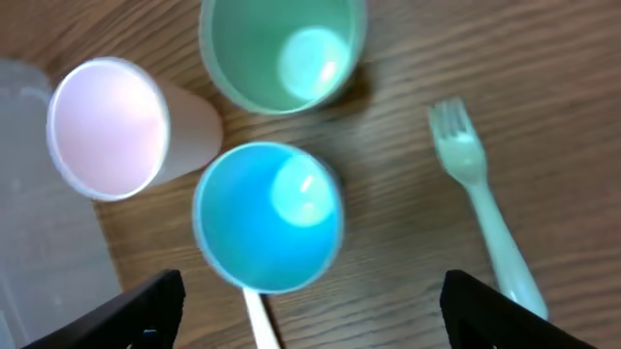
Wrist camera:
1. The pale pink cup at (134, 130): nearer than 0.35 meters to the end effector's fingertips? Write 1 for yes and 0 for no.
1
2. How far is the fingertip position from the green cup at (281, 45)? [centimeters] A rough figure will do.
18 centimeters
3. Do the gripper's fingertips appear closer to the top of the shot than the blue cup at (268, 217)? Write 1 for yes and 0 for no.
0
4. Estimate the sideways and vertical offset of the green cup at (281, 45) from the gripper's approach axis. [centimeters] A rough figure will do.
2 centimeters left, 6 centimeters up
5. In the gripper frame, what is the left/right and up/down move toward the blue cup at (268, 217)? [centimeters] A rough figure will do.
3 centimeters left, 5 centimeters down
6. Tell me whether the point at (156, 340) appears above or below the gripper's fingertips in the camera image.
below
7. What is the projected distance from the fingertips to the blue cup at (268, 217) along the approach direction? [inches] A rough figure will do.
5 inches
